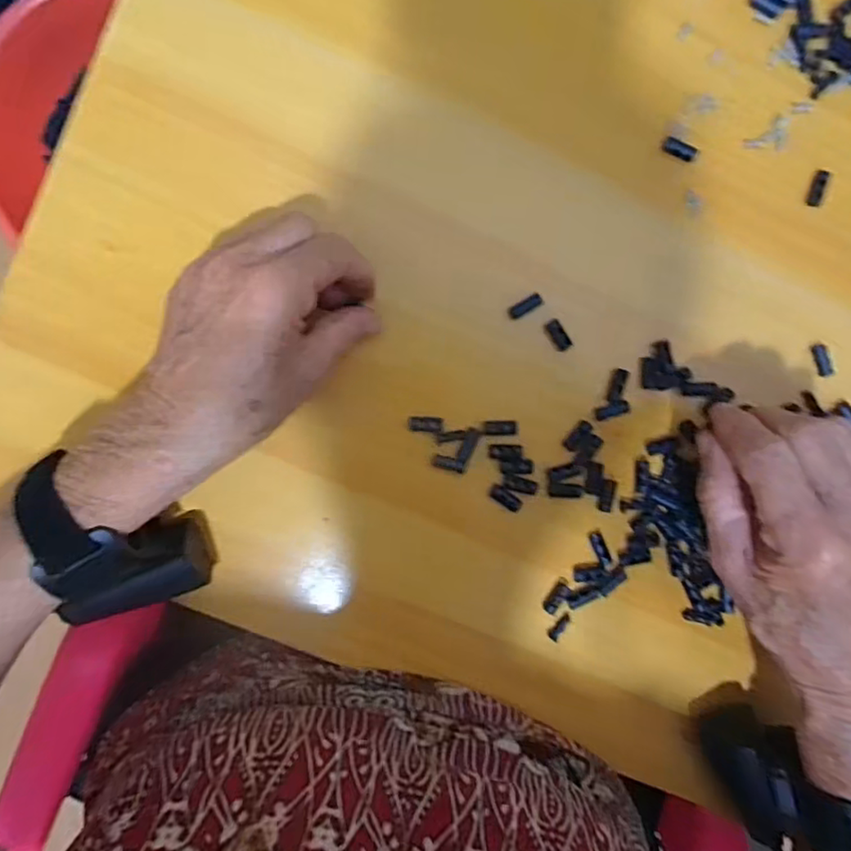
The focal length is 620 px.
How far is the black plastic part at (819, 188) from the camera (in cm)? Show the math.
Edges: (824, 169), (812, 207)
Real size ≈ 2.2 cm
Apparent size = √((824 - 812)² + (207 - 169)²) = 40 px
Depth = focal length · real size / apparent size = 620 · 2.2 / 40 = 34.1 cm
